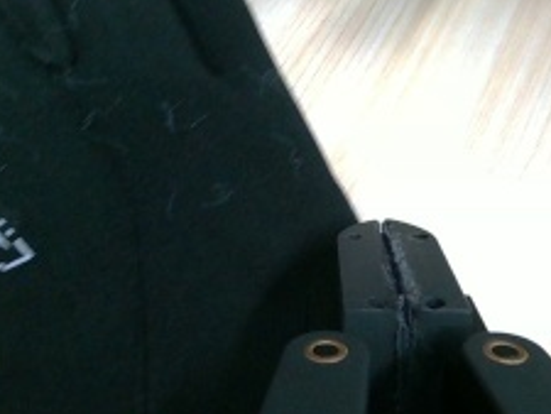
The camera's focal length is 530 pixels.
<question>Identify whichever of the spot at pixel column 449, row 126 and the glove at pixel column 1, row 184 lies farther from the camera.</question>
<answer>The spot at pixel column 449, row 126.</answer>
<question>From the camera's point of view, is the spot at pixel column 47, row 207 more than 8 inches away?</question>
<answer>No.</answer>
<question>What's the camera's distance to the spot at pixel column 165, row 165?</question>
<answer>4.4 inches.</answer>
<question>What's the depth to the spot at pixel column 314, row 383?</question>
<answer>2.5 inches.</answer>
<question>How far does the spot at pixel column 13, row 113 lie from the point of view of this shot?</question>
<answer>4.3 inches.</answer>
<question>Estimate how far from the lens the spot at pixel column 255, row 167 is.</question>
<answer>4.6 inches.</answer>
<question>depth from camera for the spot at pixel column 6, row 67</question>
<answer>4.5 inches.</answer>
